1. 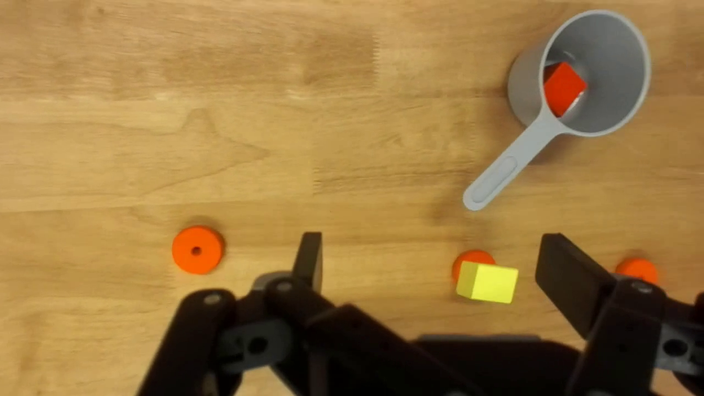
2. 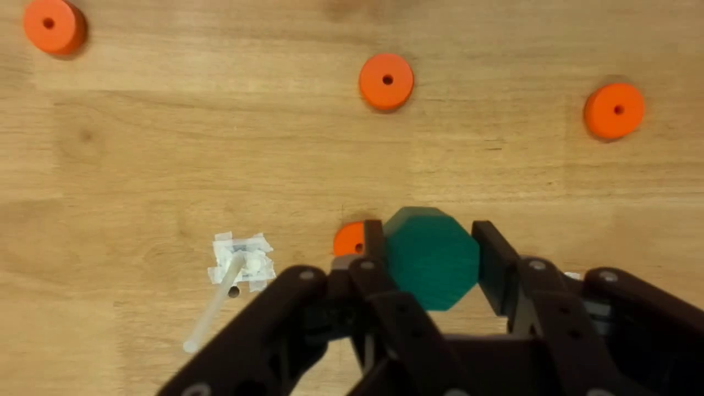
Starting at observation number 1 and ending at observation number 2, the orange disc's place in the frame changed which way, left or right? right
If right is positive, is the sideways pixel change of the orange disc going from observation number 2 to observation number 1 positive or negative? negative
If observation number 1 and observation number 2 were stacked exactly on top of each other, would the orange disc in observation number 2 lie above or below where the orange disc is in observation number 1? above
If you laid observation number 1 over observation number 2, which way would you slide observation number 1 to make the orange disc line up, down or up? up
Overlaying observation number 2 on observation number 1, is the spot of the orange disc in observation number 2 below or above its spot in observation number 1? above
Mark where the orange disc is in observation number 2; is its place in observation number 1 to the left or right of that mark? left
